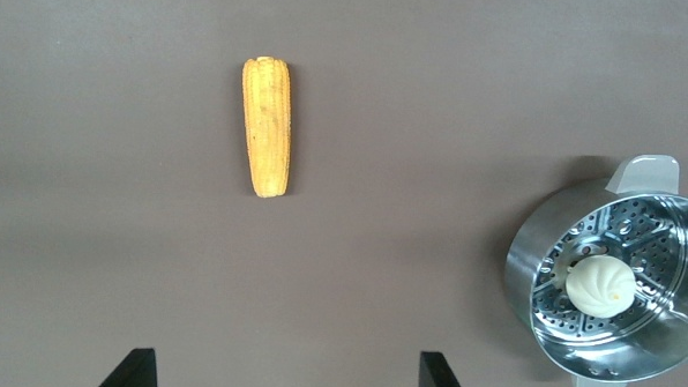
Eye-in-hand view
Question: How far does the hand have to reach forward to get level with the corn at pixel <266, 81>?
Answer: About 33 centimeters.

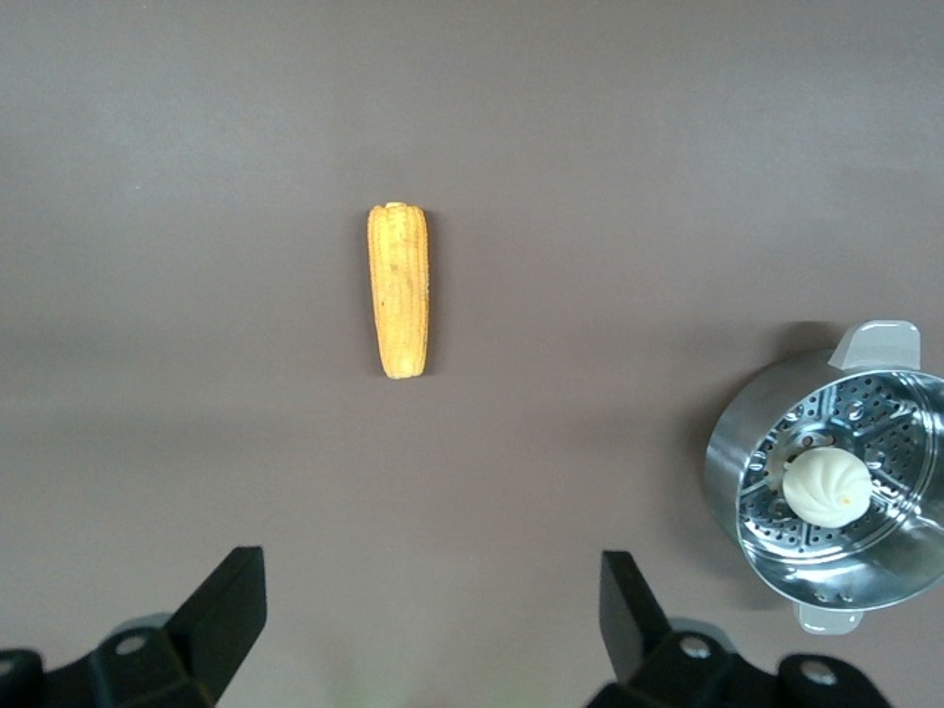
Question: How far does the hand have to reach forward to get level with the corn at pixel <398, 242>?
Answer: About 33 centimeters.

